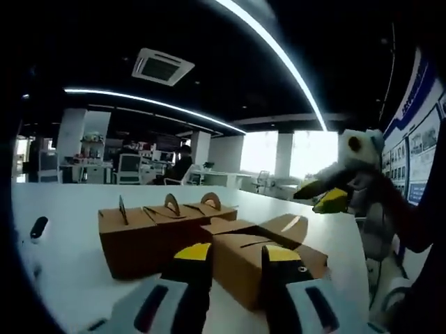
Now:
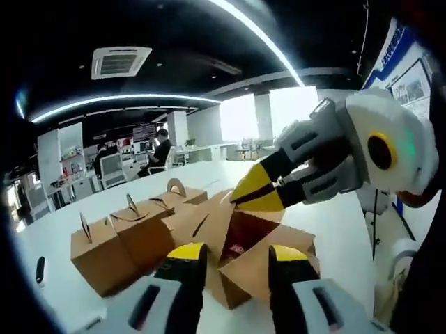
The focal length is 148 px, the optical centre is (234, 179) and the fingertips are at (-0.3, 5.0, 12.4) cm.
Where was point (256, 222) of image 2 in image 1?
[283, 240]
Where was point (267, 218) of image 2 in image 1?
[291, 238]
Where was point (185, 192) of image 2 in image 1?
[220, 207]
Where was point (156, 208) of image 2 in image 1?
[194, 213]
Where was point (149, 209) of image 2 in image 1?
[187, 212]
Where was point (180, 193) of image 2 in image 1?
[215, 207]
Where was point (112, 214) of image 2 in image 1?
[146, 207]
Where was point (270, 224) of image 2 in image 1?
[293, 243]
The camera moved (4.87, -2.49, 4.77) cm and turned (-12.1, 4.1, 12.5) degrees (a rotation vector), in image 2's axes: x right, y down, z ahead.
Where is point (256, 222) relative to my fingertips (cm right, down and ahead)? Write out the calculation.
Same point in image 1: (283, 240)
Lens distortion: too large to triangulate
Estimated depth ≈ 19.5 cm
Right of the camera ≈ 3.1 cm
Down from the camera ≈ 5.9 cm
Offset = (right, down, depth) - fingertips = (3.1, 5.9, 19.5) - (-0.3, 5.0, 12.4) = (3.4, 0.9, 7.1) cm
Is that point where the fingertips would close? no
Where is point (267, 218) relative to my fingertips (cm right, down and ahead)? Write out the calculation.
Same point in image 1: (291, 238)
Lens distortion: too large to triangulate
Estimated depth ≈ 18.7 cm
Right of the camera ≈ 4.5 cm
Down from the camera ≈ 5.2 cm
Offset = (right, down, depth) - fingertips = (4.5, 5.2, 18.7) - (-0.3, 5.0, 12.4) = (4.8, 0.2, 6.3) cm
Is that point where the fingertips would close? no
